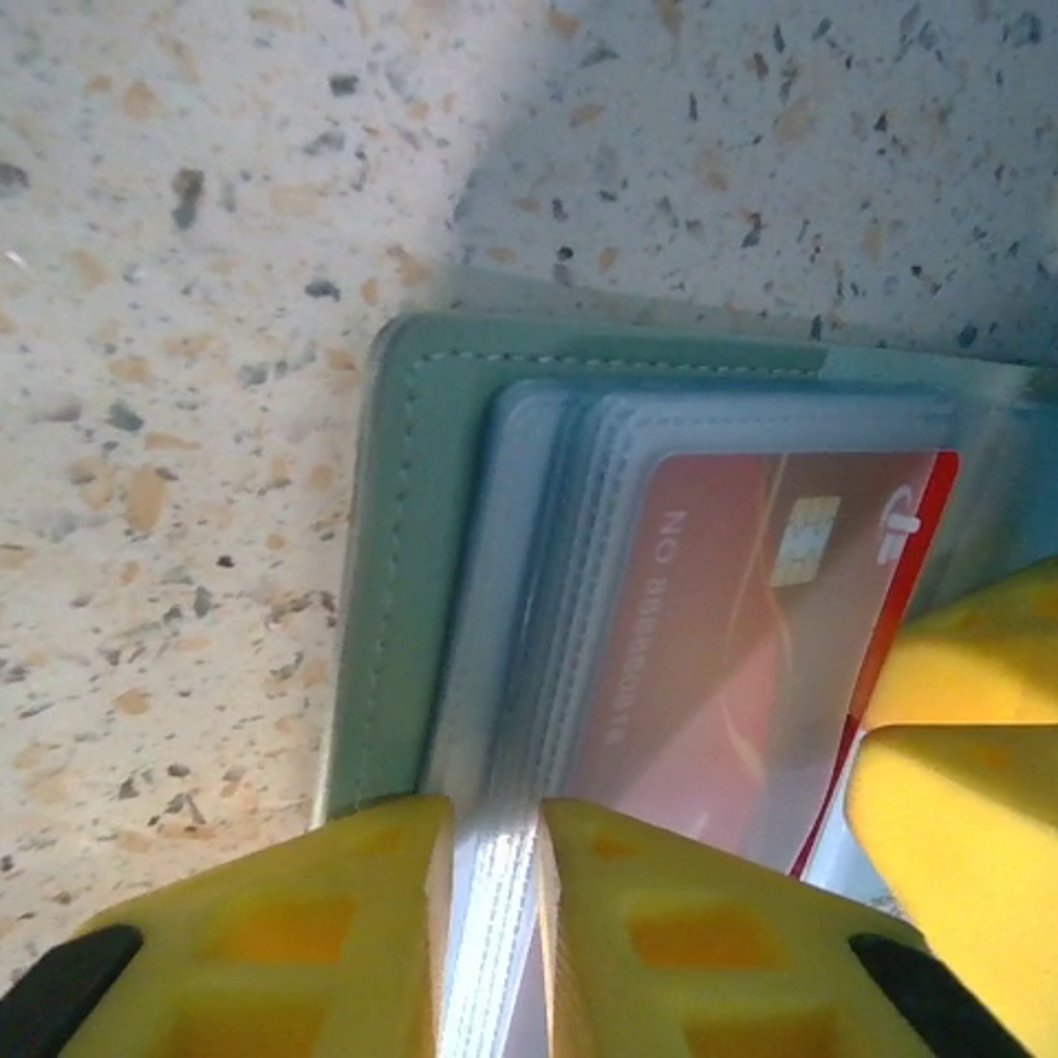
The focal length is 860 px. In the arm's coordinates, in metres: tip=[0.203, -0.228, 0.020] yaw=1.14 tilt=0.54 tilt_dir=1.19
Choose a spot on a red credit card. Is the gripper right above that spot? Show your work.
Red credit card: pixel (768, 560)
Spot straight below the gripper: (464, 808)
Offset right in the image ≈ 0.041 m
Offset up in the image ≈ 0.022 m
Image right, in the arm's axes = (cos(yaw), sin(yaw)) = (cos(1.14), sin(1.14)) = (0.418, 0.909)
Image up, in the arm's axes = (-sin(yaw), cos(yaw)) = (-0.909, 0.418)
Move = offset right × image right + offset up × image up = 0.041 × (0.418, 0.909) + 0.022 × (-0.909, 0.418) = (-0.003, 0.046) m
New position = tip + move = (0.203, -0.228) + (-0.003, 0.046) = (0.200, -0.182) m
Distance to move = √((-0.003)² + 0.046²) = 0.046 m
Lined up (within 0.02 m)? 0.046 ≥ 0.02, so no
